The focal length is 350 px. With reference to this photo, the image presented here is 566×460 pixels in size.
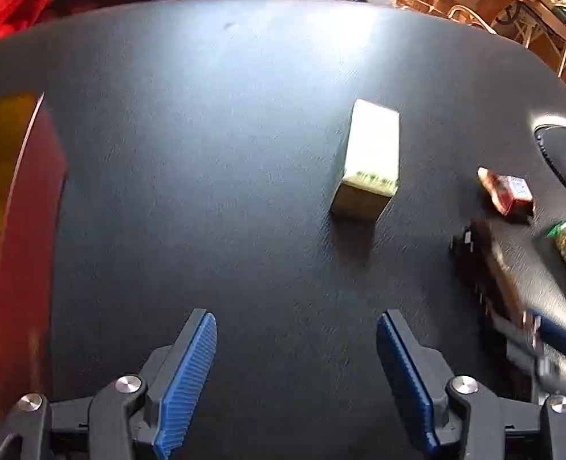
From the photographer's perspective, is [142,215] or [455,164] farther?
[455,164]

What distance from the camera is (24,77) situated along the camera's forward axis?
0.730ft

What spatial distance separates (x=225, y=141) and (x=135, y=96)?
82 mm

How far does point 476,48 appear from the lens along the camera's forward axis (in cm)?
37.4

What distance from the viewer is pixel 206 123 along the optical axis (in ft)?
0.728

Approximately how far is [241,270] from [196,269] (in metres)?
0.023

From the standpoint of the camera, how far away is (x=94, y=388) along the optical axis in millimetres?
134

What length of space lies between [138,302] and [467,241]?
186 mm

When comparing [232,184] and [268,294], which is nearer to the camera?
[268,294]

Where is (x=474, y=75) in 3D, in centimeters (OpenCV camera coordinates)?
(21.9, -17.7, 33.1)

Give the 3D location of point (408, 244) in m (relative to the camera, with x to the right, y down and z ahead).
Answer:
(0.075, 0.009, 0.201)

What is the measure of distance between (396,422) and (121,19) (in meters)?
0.396

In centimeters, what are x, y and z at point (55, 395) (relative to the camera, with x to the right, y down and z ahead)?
(-10.8, 7.9, 12.6)

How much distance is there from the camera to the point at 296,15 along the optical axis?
0.318m

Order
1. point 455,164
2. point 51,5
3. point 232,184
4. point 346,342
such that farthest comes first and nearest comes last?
1. point 51,5
2. point 455,164
3. point 232,184
4. point 346,342

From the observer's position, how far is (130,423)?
68 mm

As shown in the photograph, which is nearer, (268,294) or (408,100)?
(268,294)

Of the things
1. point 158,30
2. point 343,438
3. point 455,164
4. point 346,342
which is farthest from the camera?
point 158,30

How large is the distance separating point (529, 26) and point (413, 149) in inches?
60.11

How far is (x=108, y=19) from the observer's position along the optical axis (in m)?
0.275

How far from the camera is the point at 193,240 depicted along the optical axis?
180mm

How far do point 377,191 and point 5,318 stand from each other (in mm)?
182

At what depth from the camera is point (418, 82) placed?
293 mm
